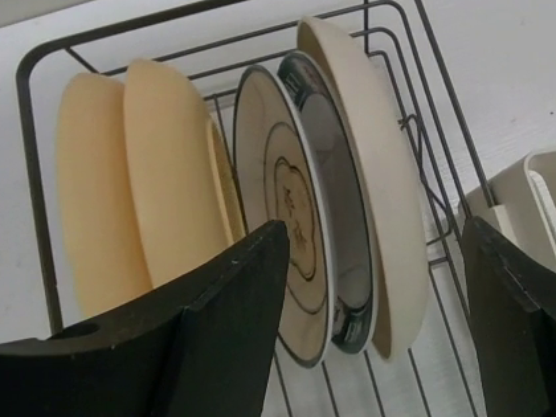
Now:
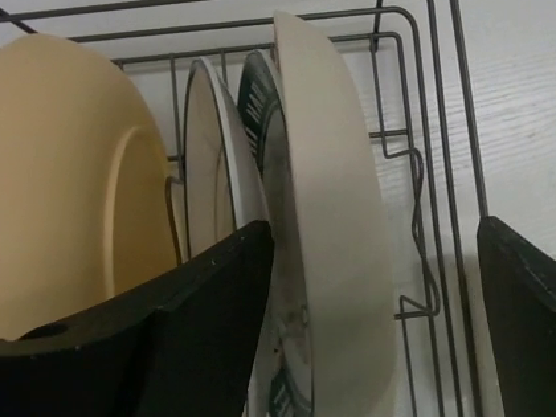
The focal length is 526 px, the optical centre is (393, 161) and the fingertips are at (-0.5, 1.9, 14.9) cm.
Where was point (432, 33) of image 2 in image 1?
[411, 45]
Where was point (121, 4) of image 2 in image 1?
[187, 51]
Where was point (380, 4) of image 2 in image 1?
[367, 26]
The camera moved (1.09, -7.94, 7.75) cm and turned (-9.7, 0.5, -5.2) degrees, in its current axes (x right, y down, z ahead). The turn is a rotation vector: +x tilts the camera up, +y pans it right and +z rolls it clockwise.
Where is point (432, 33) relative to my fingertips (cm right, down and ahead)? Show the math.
Same point in image 1: (411, 45)
Lens distortion: small
Corrected for the turn = (411, 45) rotated by (9.7, -0.5, 5.2) degrees = (422, -51)
Parallax in y = -51 - 33 = -84 px
Pixels from centre = -51 - 161 = -212 px
Depth = (focal length · move down - pixels from centre · move ahead) / parallax = (526 · (-7.94) - (-212) · 7.75) / (-84) = (-4176.44 - (-1643)) / (-84) = -2533.44 / (-84) = 30.2 cm
Right of the camera = (x - centre x) · depth / focal length = (432 - 393) · 30.2 / 526 = 2.2 cm
Down from the camera = (y - centre y) · depth / focal length = (33 - 161) · 30.2 / 526 = -7.3 cm
Offset = (right, down, depth) - fingertips = (2.2, -7.3, 30.2) - (-0.5, 1.9, 14.9) = (2.7, -9.2, 15.3) cm
Between the fingers? no
